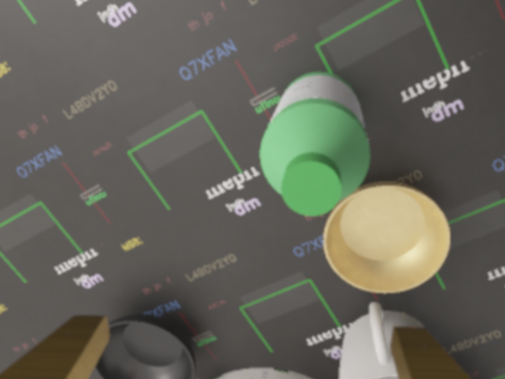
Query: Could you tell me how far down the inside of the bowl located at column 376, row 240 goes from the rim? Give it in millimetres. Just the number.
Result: 27
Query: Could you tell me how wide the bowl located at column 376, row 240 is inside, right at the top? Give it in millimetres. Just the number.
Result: 97
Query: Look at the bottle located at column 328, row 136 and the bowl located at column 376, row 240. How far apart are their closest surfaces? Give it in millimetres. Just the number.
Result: 31
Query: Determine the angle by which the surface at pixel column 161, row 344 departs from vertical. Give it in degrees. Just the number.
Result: 90
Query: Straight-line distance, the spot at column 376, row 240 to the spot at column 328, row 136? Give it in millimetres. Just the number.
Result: 180
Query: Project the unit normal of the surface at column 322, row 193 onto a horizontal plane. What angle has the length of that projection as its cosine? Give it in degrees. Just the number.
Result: 90
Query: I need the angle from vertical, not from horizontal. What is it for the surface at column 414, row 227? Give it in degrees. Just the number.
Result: 90
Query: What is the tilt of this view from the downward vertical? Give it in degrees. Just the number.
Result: 27
